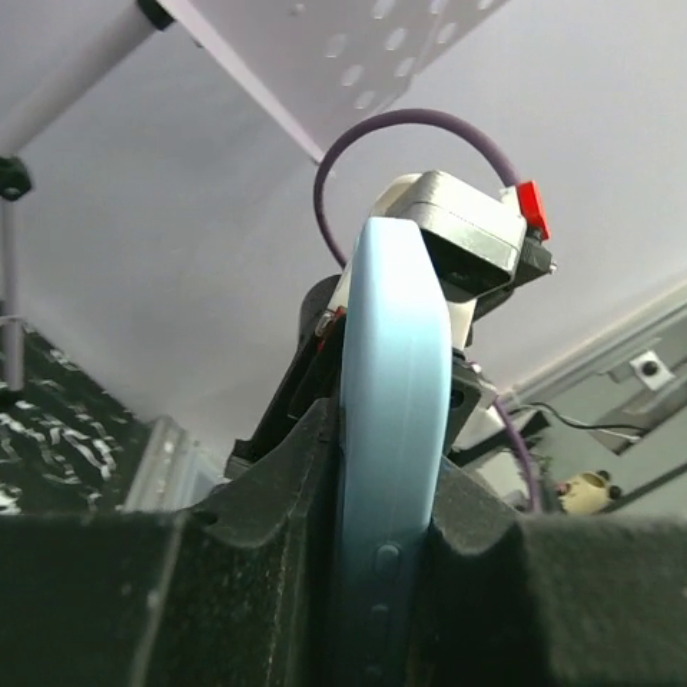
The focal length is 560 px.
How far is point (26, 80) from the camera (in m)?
0.60
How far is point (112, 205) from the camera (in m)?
0.66
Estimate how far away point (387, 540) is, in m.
0.09
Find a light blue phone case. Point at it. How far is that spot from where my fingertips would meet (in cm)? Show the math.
Where the fingertips would meet: pixel (364, 416), depth ≈ 14.9 cm
Light blue phone case: pixel (397, 372), depth ≈ 8.2 cm
Ahead = object depth - fingertip depth = 8.2 - 14.9 = -6.7 cm
Right of the fingertips ≈ 0.6 cm
Down from the fingertips ≈ -1.5 cm
Total distance = √(ahead² + right² + down²) = √((-6.7)² + 0.6² + (-1.5)²) = 6.9 cm
